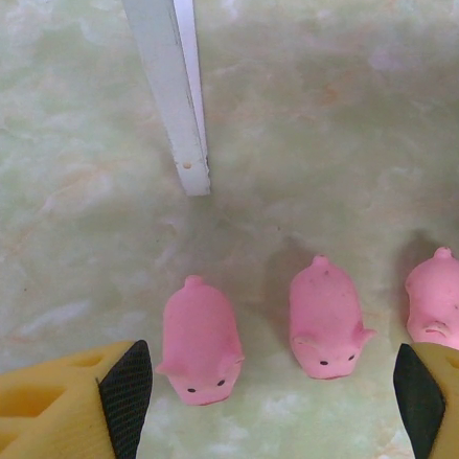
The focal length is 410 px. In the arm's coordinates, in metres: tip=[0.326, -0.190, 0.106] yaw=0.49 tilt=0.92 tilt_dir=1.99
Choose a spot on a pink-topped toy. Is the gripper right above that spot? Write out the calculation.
Pink-topped toy: at (203, 357)
Going straight down, the gripper lands at: (256, 357)
Gap right in the image ≈ -0.020 m
Gap up in the image ≈ -0.002 m
Image right, in the arm's axes = (cos(yaw), sin(yaw)) = (cos(0.49), sin(0.49)) = (0.882, 0.471)
Image up, in the arm's axes = (-sin(yaw), cos(yaw)) = (-0.471, 0.882)
Move = gap right × image right + gap up × image up = -0.020 × (0.882, 0.471) + (-0.002) × (-0.471, 0.882) = (-0.017, -0.011) m
Target = tip + move = (0.326, -0.190) + (-0.017, -0.011) = (0.309, -0.201) m
Length of the move = √((-0.017)² + (-0.011)²) = 0.02025 m
Lined up (within 0.02 m)? 0.02025 ≥ 0.02, so no
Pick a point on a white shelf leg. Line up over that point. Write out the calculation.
White shelf leg: at (157, 4)
Going straight down, the gripper lands at: (256, 357)
Gap right in the image ≈ -0.031 m
Gap up in the image ≈ 0.073 m
Image right, in the arm's axes = (cos(yaw), sin(yaw)) = (cos(0.49), sin(0.49)) = (0.882, 0.471)
Image up, in the arm's axes = (-sin(yaw), cos(yaw)) = (-0.471, 0.882)
Move = gap right × image right + gap up × image up = -0.031 × (0.882, 0.471) + 0.073 × (-0.471, 0.882) = (-0.062, 0.050) m
Target = tip + move = (0.326, -0.190) + (-0.062, 0.050) = (0.264, -0.140) m
Length of the move = √((-0.062)² + 0.050²) = 0.080 m
Lined up already (within 0.02 m)? 0.080 ≥ 0.02, so no
